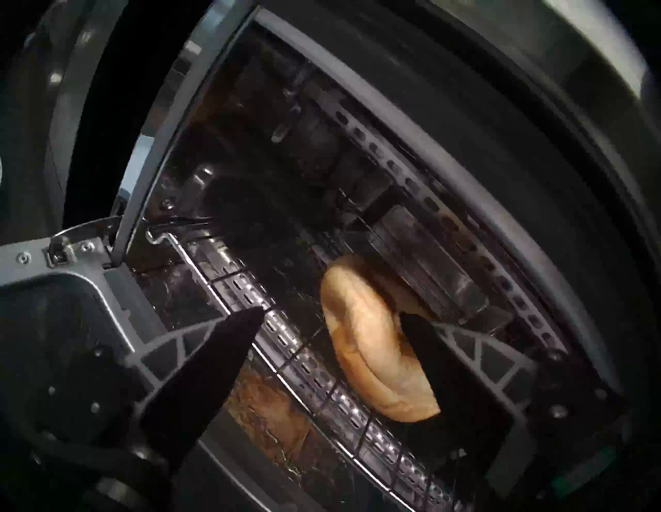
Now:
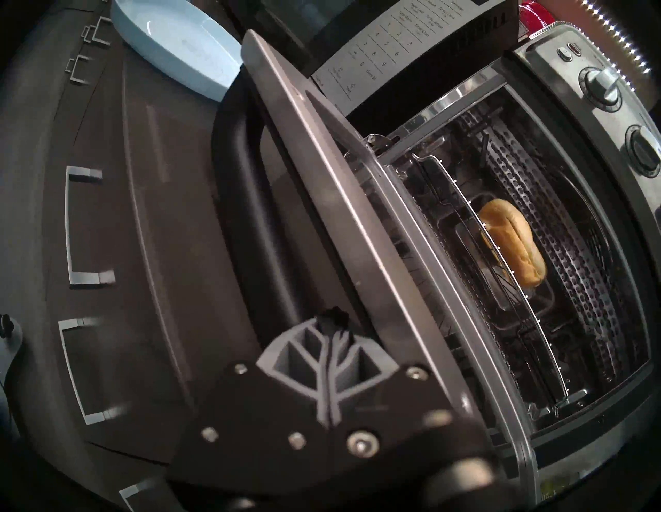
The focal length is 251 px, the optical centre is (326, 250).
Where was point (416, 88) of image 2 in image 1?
[134, 101]
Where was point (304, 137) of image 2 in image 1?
out of view
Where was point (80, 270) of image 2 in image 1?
out of view
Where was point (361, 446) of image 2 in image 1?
moved
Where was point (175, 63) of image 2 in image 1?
out of view
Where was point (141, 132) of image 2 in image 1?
out of view
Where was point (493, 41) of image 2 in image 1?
out of view
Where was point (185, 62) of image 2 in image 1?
out of view
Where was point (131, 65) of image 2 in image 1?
out of view
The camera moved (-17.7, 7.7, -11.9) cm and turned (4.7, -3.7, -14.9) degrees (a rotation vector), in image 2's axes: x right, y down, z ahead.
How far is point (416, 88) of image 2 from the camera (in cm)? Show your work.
Same point in image 1: (134, 101)
Lens distortion: too large to triangulate
Depth by eye ≈ 25.6 cm
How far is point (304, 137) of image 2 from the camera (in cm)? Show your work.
Same point in image 1: out of view, so can't triangulate
Depth by eye ≈ 10.3 cm
